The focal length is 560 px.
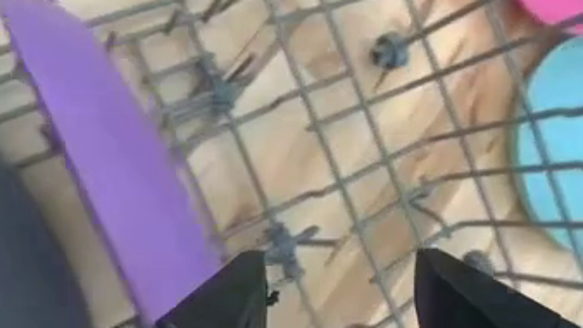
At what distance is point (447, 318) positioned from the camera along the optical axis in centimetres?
8.9

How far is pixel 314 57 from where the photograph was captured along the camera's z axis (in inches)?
15.17

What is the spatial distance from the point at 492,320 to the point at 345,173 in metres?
0.32

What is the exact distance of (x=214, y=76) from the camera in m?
0.35

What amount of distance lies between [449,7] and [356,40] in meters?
0.09

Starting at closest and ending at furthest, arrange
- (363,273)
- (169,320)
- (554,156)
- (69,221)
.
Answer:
(169,320)
(69,221)
(363,273)
(554,156)

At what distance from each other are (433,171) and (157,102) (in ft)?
0.68

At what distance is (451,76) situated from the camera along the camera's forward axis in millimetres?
431

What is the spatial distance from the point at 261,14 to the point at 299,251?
15.8cm

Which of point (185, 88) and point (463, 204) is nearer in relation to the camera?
point (185, 88)

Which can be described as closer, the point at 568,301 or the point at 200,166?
the point at 200,166

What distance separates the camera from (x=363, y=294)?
1.287 ft

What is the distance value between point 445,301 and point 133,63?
28.8cm

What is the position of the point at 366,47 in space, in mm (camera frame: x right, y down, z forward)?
(54, -83, 402)

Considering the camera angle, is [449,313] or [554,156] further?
[554,156]

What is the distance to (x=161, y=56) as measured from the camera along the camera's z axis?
344 millimetres

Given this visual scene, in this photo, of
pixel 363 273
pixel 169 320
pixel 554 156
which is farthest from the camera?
pixel 554 156

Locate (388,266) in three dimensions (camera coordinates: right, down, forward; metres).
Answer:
(0.070, 0.074, 0.399)

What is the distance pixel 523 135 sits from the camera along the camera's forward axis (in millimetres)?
453

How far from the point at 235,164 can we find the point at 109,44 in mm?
105

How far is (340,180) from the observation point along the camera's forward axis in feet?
1.26

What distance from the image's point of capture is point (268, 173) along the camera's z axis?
14.48 inches

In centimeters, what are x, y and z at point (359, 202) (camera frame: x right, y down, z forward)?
(4.8, 2.7, 39.3)
